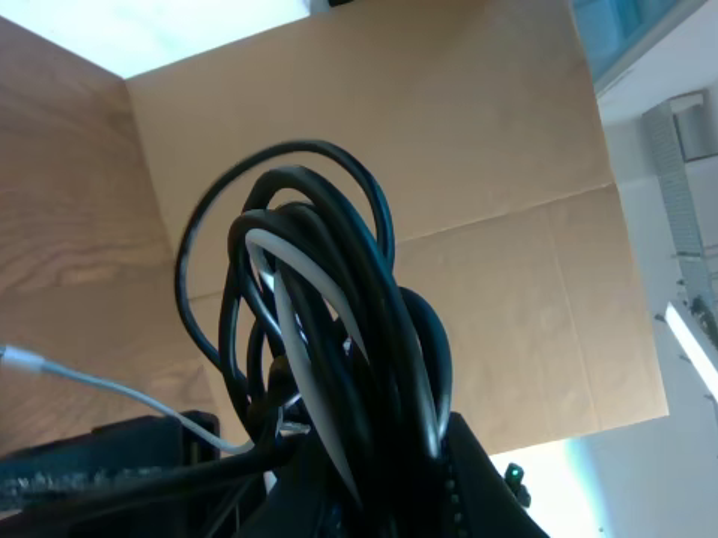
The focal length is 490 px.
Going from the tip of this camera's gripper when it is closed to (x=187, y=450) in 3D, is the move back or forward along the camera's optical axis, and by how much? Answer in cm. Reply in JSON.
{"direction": "forward", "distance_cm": 10.2}

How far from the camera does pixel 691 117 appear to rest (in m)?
2.542

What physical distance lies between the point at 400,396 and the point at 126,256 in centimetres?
78.5

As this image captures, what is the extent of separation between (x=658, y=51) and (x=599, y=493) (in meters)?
2.480

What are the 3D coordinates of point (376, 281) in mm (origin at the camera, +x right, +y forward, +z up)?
(3, 79, -2)

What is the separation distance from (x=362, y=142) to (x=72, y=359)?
521 millimetres

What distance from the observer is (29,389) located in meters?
0.547

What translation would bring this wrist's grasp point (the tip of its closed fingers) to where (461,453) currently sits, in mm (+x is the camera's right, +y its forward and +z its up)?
(11, -19, 5)

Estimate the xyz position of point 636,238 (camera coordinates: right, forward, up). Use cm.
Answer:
(170.2, 286.0, 18.9)

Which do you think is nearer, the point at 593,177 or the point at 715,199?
the point at 593,177

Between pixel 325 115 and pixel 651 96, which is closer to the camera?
pixel 325 115

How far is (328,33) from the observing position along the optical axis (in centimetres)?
81.9

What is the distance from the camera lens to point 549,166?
2.496 feet

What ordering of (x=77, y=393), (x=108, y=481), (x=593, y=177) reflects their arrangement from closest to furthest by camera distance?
(x=108, y=481) → (x=77, y=393) → (x=593, y=177)

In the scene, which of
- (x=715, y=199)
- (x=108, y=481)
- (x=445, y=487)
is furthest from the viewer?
(x=715, y=199)

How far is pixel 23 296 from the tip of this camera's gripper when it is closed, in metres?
0.609

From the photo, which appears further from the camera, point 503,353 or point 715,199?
point 715,199

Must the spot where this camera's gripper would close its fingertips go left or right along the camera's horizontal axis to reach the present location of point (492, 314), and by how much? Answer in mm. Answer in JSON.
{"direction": "right", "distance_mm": 216}

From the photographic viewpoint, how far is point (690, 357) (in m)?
2.491

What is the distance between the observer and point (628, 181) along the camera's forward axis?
286.4 cm

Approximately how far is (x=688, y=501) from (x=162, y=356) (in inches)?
127.29

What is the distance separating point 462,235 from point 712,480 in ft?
9.828

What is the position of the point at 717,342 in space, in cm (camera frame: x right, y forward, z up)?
(192.0, 245.7, -39.7)

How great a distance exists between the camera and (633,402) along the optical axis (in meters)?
0.765

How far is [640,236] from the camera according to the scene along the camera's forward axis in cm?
285.3

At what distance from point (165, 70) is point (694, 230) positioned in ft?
8.881

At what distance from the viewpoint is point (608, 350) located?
76.4 centimetres
